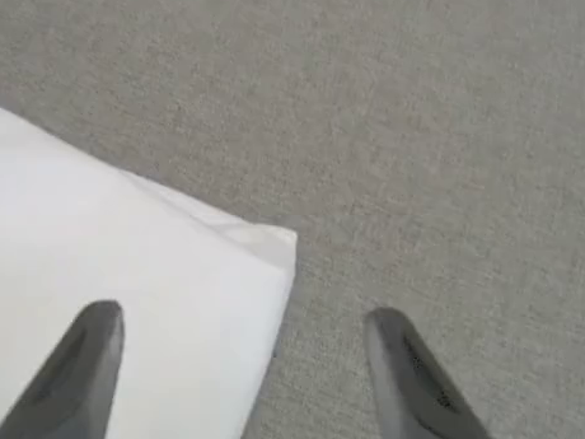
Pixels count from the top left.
Q: What depth does the camera see point x=580, y=34 at in cm? Round it. Answer in JSON.
A: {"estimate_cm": 30}
Q: What depth does the camera see point x=65, y=143 at in cm? Round it. Answer in JSON.
A: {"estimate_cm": 21}
Q: What depth does the camera see point x=88, y=121 at in cm? Round it. Answer in JSON.
A: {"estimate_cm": 24}
Q: What depth does the camera see point x=513, y=68 at in cm? Round it. Answer in JSON.
A: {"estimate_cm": 28}
Q: What depth does the camera see point x=471, y=26 at in cm? Round it. Answer in JSON.
A: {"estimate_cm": 29}
Q: What depth does the camera see point x=374, y=278 at in cm? Round it. Answer in JSON.
A: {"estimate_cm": 22}
